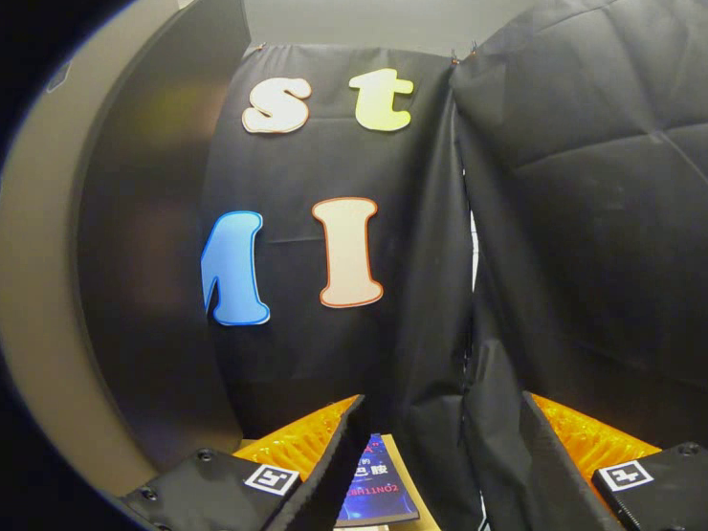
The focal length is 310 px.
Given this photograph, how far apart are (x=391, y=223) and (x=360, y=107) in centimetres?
41.0

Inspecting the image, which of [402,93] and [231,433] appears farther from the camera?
[402,93]

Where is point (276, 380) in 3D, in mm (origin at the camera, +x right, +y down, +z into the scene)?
(-229, 339, 761)

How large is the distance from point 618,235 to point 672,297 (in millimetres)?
129

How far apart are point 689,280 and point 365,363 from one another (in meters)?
0.785

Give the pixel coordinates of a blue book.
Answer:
(374, 495)

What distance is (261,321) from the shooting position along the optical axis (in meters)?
0.722

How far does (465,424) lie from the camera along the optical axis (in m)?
0.722

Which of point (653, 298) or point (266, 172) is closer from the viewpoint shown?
point (653, 298)

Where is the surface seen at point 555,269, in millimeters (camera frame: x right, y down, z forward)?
(347, 7, 449)

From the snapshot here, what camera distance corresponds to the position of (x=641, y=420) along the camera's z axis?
0.775 ft

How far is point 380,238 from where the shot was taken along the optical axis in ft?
2.715

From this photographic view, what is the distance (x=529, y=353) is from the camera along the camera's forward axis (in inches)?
21.13

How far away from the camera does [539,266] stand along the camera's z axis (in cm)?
49.7

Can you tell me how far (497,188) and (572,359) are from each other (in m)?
0.449

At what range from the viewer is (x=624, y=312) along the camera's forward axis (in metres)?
0.295

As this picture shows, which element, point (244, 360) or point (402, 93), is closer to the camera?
point (244, 360)

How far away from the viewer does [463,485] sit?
0.687 metres
